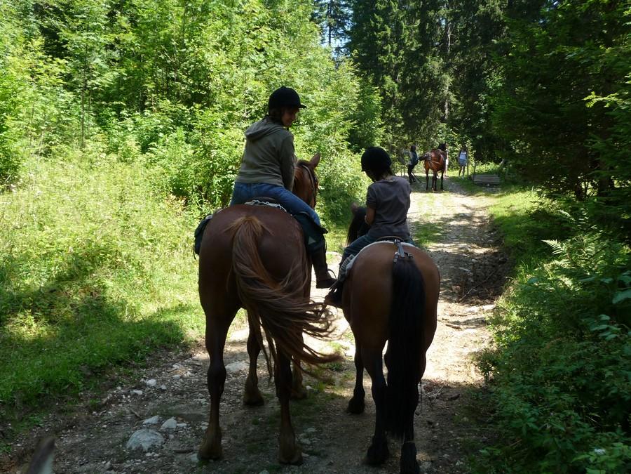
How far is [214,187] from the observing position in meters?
10.5

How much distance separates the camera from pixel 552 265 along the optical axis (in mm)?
7520

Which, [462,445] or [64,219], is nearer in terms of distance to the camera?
[462,445]

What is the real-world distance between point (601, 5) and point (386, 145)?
29528mm

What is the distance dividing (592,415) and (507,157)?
8276 mm

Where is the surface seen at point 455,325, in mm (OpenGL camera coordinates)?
(2375, -1500, -7691)

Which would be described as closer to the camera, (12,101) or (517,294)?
(517,294)

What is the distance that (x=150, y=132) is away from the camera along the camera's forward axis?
1250 cm

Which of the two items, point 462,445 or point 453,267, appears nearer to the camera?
point 462,445

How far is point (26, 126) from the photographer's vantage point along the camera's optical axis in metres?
9.87

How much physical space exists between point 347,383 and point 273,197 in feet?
8.66

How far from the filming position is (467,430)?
4.44 m

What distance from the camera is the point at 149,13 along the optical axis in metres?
14.3

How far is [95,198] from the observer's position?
8.60m

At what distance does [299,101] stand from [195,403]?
358 centimetres

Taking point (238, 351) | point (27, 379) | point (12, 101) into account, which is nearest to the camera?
point (27, 379)

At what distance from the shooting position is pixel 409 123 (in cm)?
3816

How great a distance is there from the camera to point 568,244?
7047 mm

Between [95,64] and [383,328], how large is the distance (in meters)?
12.9

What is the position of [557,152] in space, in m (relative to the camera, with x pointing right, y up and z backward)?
(5.00, 1.75, -9.37)

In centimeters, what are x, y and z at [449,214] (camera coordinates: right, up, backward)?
(523, 88, -1773)

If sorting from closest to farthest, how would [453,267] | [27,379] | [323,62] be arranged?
[27,379], [453,267], [323,62]

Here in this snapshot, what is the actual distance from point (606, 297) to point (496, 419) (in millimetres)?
1667
